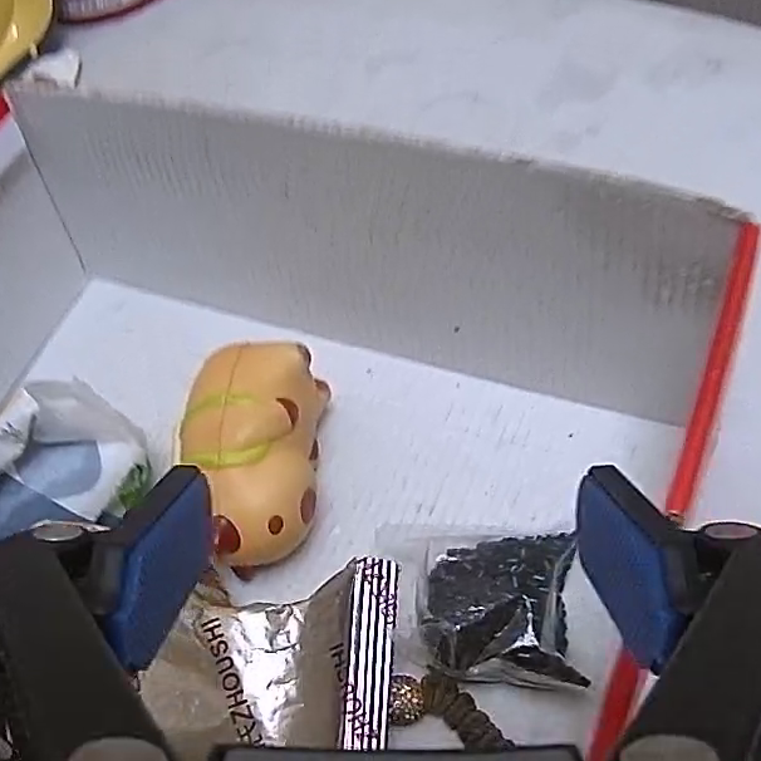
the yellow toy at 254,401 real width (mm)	45
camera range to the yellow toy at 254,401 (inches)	11.7
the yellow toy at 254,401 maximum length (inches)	2.9
